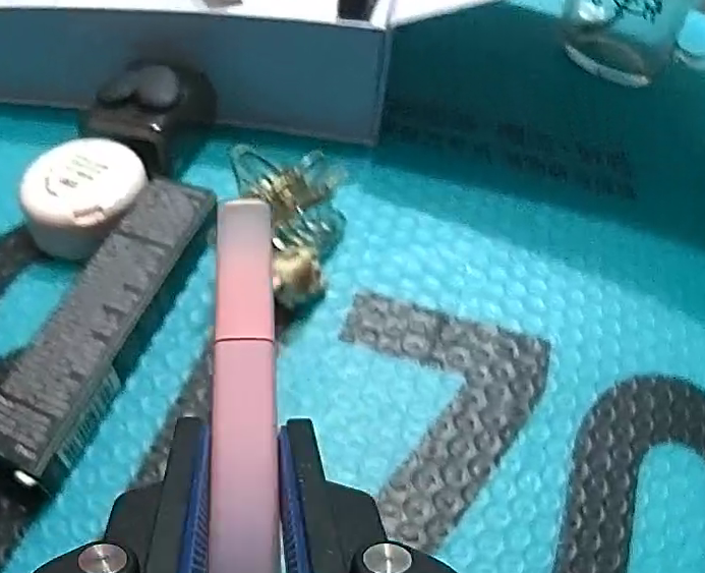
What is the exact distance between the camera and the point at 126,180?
215 mm

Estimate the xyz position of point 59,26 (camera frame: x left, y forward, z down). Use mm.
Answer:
(127, 241, -117)

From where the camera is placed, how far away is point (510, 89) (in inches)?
12.35

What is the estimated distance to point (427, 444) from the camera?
0.603 feet

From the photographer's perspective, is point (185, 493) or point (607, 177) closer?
point (185, 493)

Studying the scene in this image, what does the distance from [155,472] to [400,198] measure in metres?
0.142

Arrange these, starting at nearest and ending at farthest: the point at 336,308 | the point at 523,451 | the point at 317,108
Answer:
the point at 523,451
the point at 336,308
the point at 317,108

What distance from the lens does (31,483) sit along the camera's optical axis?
0.145 metres

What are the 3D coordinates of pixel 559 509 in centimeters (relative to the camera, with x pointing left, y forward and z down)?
(-6.4, 17.3, 6.6)

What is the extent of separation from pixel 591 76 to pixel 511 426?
23.8 centimetres

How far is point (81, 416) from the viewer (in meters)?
0.162

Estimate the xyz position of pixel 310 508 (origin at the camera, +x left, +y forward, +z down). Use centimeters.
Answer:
(0.6, 9.0, 3.3)

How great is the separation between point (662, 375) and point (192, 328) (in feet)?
0.548

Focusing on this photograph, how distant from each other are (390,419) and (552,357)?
6.3 cm

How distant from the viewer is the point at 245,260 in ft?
0.464

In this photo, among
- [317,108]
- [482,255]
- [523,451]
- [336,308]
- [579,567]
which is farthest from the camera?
[317,108]

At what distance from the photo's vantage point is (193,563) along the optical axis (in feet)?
0.267

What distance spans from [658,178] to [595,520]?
0.590 ft

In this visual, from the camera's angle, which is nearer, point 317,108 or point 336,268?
point 336,268

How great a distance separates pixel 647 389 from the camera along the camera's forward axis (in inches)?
7.99

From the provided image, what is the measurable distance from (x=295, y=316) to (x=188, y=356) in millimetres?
38

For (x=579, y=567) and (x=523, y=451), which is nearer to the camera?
(x=579, y=567)

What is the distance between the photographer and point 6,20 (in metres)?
0.240
